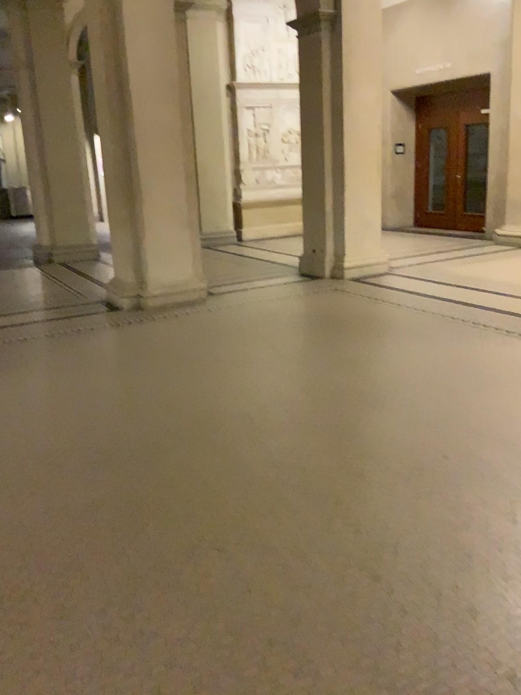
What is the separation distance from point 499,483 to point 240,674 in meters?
1.56

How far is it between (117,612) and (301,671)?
0.68 metres

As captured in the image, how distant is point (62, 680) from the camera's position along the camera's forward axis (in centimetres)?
198

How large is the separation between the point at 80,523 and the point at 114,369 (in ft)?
7.01

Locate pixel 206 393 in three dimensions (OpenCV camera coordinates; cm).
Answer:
(-35, 30, 429)

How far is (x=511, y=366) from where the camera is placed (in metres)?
4.56

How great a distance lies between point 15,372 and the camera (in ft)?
16.1

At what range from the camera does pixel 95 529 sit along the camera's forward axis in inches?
109

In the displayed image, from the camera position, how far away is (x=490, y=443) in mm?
3397

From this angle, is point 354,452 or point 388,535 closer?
point 388,535

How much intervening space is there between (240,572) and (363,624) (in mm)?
508

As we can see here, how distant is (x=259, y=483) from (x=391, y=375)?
1733 millimetres

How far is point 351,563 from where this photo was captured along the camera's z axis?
2.47 metres

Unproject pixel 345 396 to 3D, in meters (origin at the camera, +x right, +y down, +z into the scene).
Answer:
(0.54, 0.31, 4.15)

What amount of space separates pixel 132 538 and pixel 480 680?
4.62 feet

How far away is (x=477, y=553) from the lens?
2.48 meters

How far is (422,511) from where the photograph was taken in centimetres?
279

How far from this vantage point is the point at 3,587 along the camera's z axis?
2.44 m

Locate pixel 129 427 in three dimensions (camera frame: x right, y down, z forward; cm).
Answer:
(-75, 46, 381)
